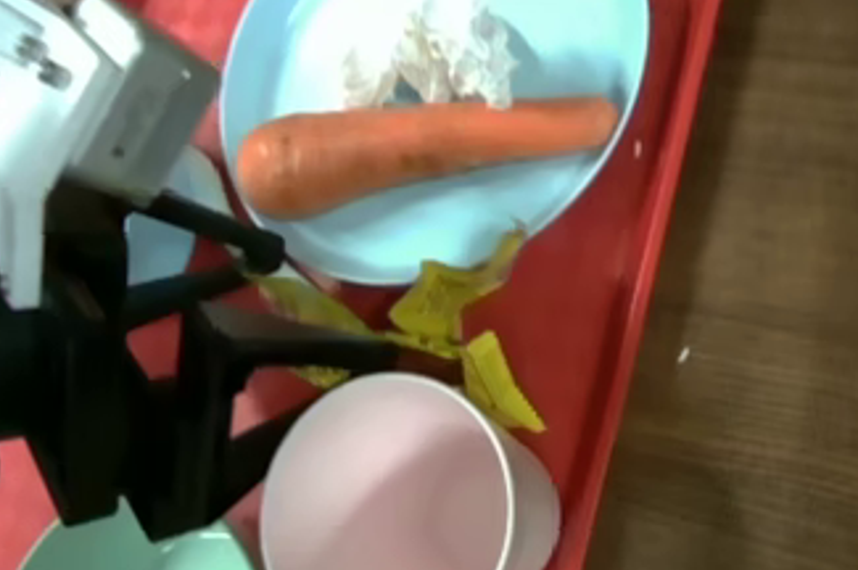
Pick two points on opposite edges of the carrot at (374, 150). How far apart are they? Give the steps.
Physical size ~ 14.4 cm
Opposite edges: (237, 178), (610, 103)
Size in pixels = sqrt((610 - 237)**2 + (178 - 103)**2) = 380 px
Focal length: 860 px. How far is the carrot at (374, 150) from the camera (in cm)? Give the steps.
Distance from the camera = focal length * physical size / size in pixels = 860 * 14.4 / 380 = 32.6 cm
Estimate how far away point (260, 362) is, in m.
0.230
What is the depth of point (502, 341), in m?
0.323
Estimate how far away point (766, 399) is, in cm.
29.2
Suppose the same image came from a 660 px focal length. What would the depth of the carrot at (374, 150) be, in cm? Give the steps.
Distance from the camera = focal length * physical size / size in pixels = 660 * 14.4 / 380 = 25.0 cm
